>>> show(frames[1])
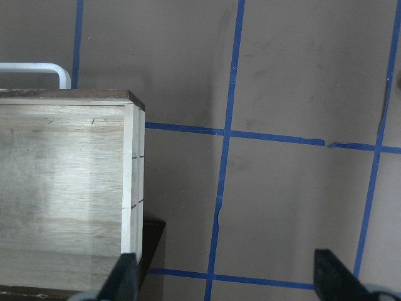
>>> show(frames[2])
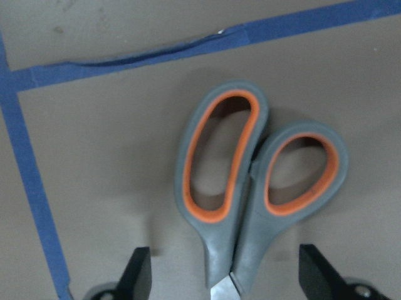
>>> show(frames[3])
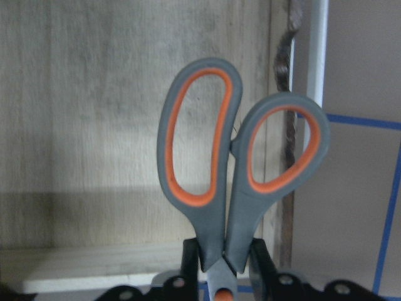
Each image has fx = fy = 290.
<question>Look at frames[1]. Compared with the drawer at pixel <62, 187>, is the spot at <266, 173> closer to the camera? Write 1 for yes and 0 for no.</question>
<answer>0</answer>
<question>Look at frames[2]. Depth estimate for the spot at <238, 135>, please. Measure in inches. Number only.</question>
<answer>5.7</answer>
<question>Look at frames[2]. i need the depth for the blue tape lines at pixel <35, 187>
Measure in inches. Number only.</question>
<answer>5.9</answer>
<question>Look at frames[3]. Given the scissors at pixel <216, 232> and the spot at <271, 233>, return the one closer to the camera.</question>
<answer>scissors at pixel <216, 232></answer>
